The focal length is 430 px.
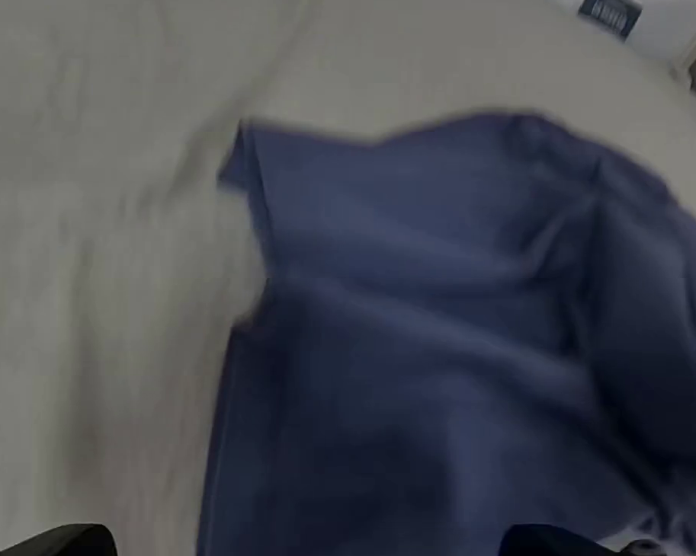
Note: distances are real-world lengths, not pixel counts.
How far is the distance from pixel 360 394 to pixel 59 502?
0.119m

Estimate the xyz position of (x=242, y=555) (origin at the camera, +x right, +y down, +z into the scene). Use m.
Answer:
(-0.034, 0.093, 0.123)

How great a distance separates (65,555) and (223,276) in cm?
12.8

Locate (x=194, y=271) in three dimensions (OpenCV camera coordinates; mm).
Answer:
(-64, -3, 173)

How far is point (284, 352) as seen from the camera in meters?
0.166

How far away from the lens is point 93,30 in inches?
9.86

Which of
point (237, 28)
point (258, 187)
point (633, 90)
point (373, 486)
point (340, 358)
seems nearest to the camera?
point (373, 486)

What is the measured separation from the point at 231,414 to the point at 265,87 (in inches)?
7.99

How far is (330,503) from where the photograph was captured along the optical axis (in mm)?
141

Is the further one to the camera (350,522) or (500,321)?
(500,321)

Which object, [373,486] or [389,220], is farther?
[389,220]

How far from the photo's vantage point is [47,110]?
199mm

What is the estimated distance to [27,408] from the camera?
0.123 meters

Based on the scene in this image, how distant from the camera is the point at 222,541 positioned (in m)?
0.123

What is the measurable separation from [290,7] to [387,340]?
1.030ft

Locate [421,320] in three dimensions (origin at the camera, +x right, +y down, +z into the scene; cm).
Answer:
(3.2, 1.8, 18.8)

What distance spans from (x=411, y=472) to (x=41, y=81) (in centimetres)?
30.0

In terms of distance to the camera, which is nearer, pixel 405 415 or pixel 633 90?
pixel 405 415

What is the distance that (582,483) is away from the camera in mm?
175

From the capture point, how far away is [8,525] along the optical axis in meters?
0.101

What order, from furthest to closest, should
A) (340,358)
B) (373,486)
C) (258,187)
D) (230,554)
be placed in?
(258,187)
(340,358)
(373,486)
(230,554)

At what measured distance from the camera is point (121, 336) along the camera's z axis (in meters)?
0.149

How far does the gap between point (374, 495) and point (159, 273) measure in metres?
0.123
